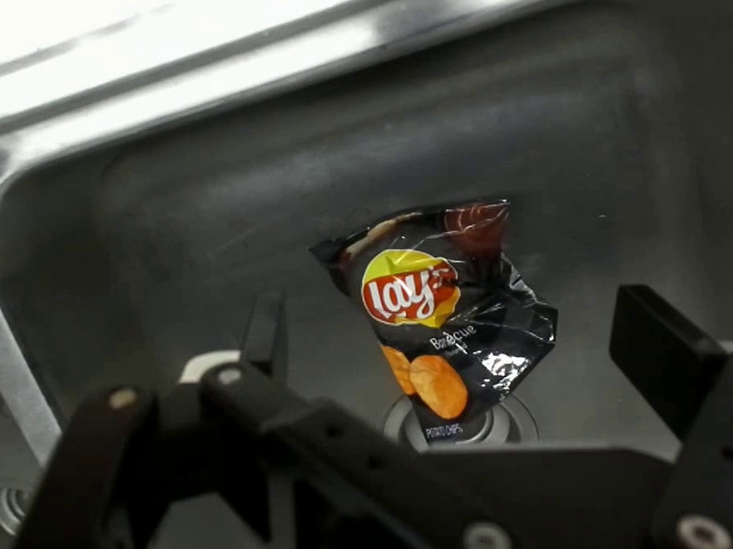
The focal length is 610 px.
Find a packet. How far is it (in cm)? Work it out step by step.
Pixel: (419, 267)
Edge pixels: (401, 212), (511, 391)
Span in pixels = √((511 - 401)² + (391 - 212)²) = 210 px
Actual span ≈ 12.4 cm
Distance = focal length · actual span / span in pixels = 610 · 12.4 / 210 = 36.0 cm
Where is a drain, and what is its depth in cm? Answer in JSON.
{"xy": [505, 425], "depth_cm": 43.2}
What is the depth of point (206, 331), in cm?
42.2
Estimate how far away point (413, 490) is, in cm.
7.8
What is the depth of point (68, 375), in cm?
32.1
